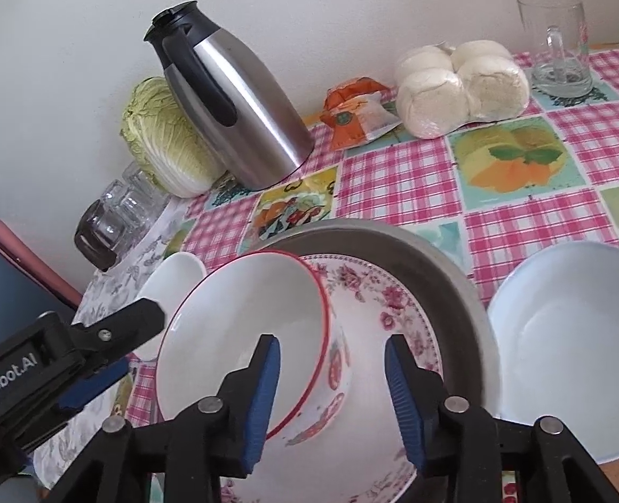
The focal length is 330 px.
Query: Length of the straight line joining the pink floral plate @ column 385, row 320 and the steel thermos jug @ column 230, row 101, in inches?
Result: 10.5
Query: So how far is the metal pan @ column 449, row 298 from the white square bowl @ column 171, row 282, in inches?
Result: 11.3
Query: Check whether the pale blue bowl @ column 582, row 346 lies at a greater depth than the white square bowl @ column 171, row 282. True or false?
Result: False
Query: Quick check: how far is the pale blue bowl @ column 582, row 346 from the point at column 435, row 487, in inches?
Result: 4.4
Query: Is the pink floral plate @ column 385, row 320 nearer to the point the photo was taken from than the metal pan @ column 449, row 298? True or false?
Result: False
